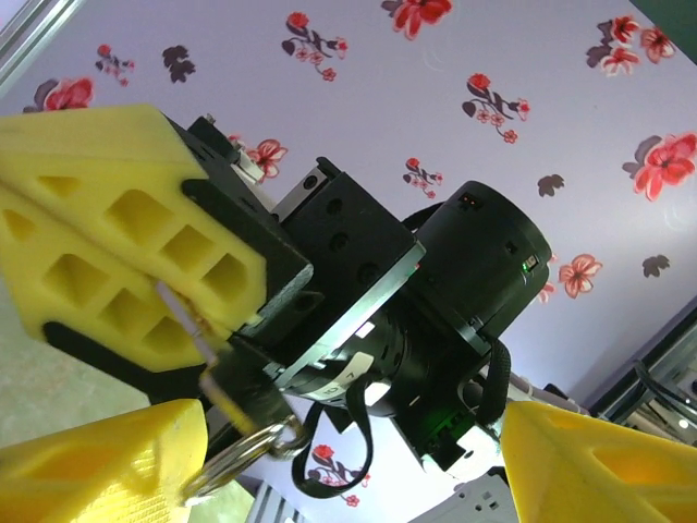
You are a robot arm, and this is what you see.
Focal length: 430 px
How far into the scene is the key @ 232,394, counting from the camera (inches)? Return JSON.
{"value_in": 4.3}

How far into the scene is pixel 508,167, counting from the camera (inches)? Return JSON.
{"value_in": 26.0}

How far into the scene is pixel 185,233, counting from the camera (inches)? Return JSON.
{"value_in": 3.5}

How far into the scene is pixel 604,184, counting from the camera (inches)? Return JSON.
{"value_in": 25.9}

How far into the scene is pixel 130,21, counting from the camera (inches)? Return JSON.
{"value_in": 25.7}

How far into the scene is pixel 648,453, counting from the camera (inches)? Return JSON.
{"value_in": 2.7}

